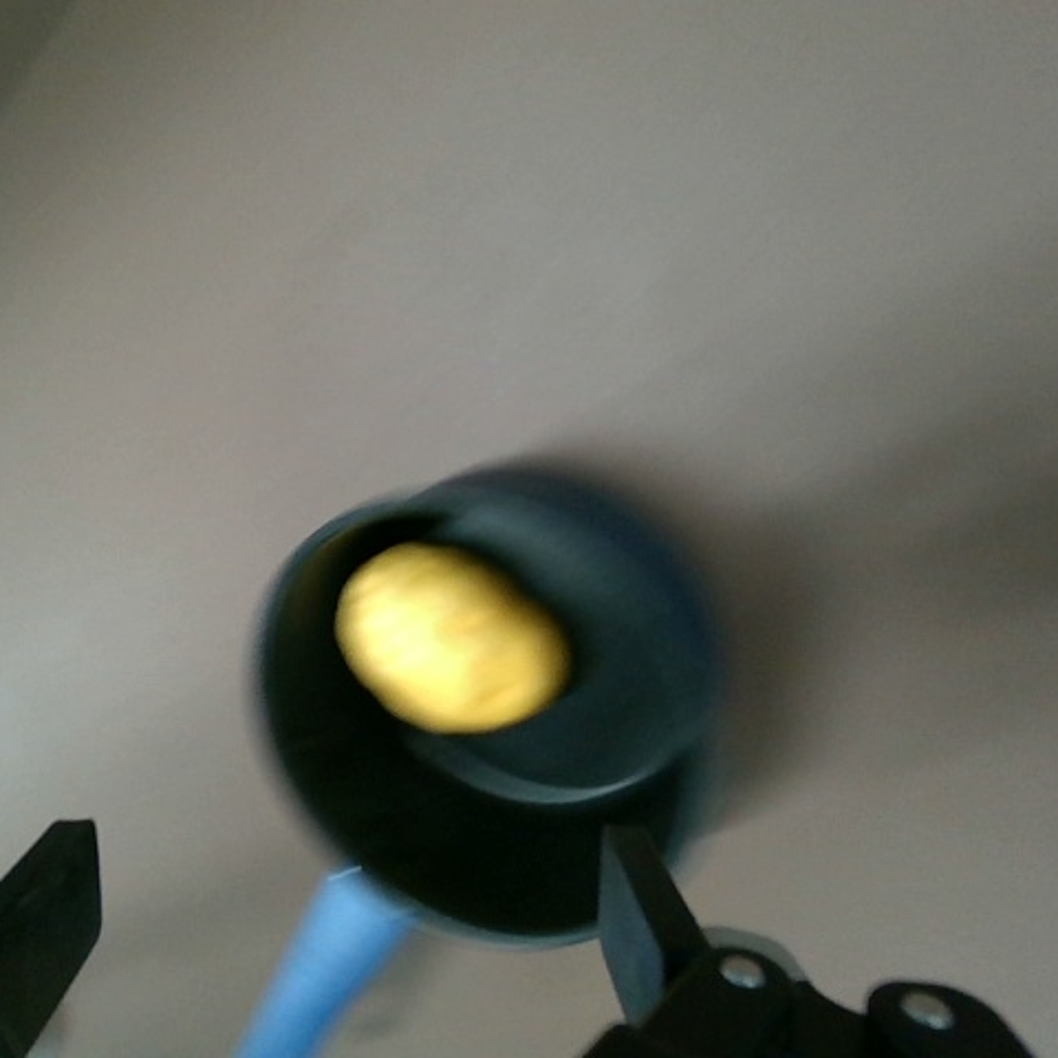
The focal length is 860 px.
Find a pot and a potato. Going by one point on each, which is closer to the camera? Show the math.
Pot: at (366, 818), depth ≈ 36.3 cm
Potato: at (455, 640), depth ≈ 32.9 cm
Comparison: 32.9 < 36.3
Closer to the camera: potato
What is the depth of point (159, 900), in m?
0.542
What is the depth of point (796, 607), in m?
0.322
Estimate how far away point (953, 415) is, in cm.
28.4
